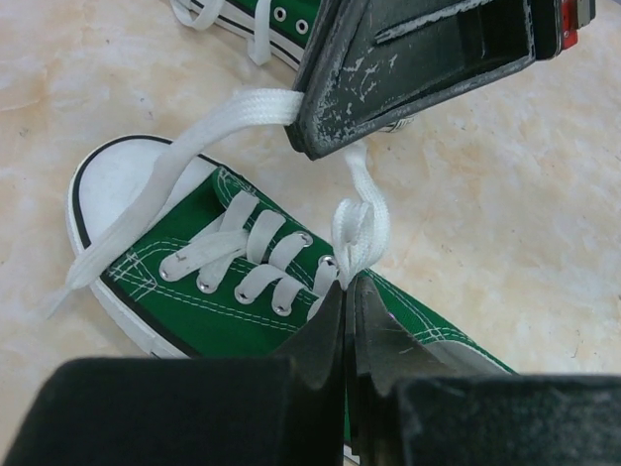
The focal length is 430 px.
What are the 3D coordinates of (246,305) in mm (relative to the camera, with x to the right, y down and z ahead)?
(-27, 31, 187)

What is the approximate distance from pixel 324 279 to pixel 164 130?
0.516 ft

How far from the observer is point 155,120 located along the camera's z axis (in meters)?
0.275

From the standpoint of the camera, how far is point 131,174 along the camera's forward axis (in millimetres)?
207

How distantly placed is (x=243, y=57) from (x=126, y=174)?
0.153m

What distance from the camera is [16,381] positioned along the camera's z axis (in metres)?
0.197

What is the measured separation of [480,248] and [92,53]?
0.936 feet

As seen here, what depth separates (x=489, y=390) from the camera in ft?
0.103

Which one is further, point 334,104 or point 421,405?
point 334,104

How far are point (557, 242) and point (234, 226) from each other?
0.236 metres

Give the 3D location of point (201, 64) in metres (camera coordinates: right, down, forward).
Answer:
(-0.075, -0.116, 0.305)

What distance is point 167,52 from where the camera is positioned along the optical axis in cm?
30.4

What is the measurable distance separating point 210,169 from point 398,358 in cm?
16.2

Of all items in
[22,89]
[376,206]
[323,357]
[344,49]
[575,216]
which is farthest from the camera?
[575,216]

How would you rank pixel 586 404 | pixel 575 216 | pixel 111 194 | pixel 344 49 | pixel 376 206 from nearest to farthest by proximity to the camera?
pixel 586 404, pixel 344 49, pixel 376 206, pixel 111 194, pixel 575 216

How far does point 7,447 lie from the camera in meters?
0.185

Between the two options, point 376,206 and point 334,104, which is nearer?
point 334,104

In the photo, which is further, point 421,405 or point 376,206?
point 376,206

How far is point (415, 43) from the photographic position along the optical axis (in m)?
0.127

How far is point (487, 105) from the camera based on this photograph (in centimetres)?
34.9

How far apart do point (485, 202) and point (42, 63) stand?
0.303 metres

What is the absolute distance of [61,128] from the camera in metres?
0.260

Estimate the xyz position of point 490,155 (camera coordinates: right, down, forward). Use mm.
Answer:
(141, -61, 322)
